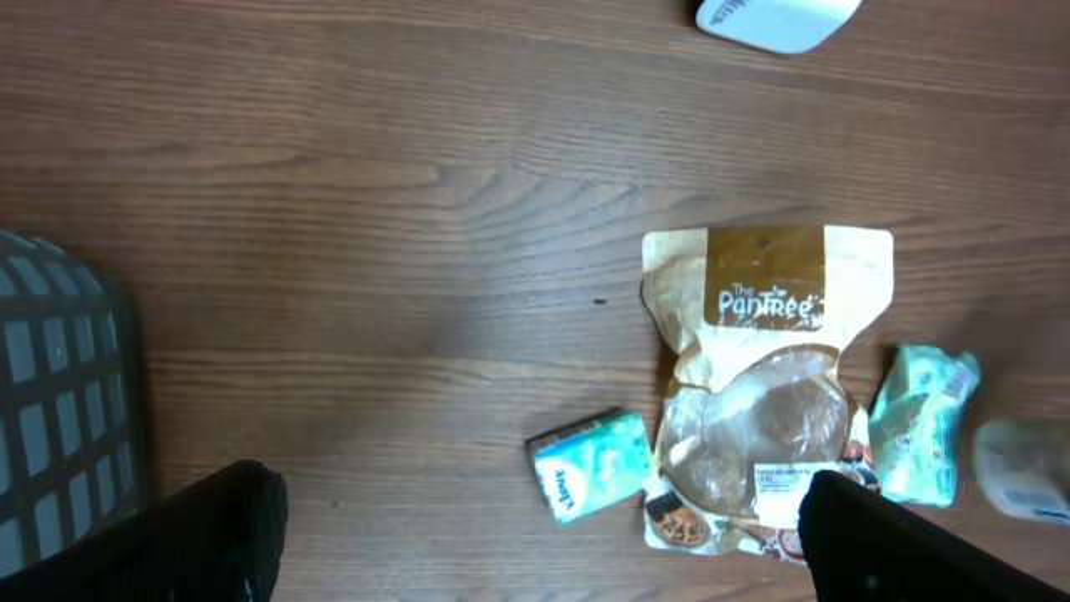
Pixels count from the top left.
Prompt: Let's figure out how wide the teal packet at (592, 459) is.
(1) 4.7 inches
(2) 2.9 inches
Response: (2) 2.9 inches

Prompt: What depth does the camera see the grey basket at?
(1) 13.8 inches
(2) 9.2 inches
Response: (2) 9.2 inches

Prompt: What distance separates the teal packet at (592, 459) from the grey basket at (76, 479)?
(1) 10.3 inches
(2) 6.3 inches
(3) 2.4 inches
(4) 3.9 inches
Response: (1) 10.3 inches

Prompt: Estimate the distance between the camera and the teal packet at (592, 459).
(1) 24.6 inches
(2) 13.7 inches
Response: (2) 13.7 inches

